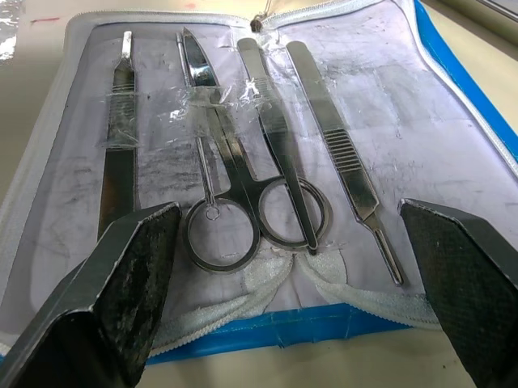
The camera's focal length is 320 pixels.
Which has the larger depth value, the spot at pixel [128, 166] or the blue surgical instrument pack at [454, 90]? blue surgical instrument pack at [454, 90]
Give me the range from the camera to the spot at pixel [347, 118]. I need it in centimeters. 13
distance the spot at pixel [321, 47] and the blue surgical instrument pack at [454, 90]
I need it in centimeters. 6
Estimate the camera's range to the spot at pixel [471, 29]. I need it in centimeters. 18
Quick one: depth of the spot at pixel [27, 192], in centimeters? 10
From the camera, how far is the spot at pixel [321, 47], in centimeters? 15
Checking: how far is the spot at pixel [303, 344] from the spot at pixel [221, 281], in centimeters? 3
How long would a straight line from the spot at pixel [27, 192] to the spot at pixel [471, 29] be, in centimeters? 24
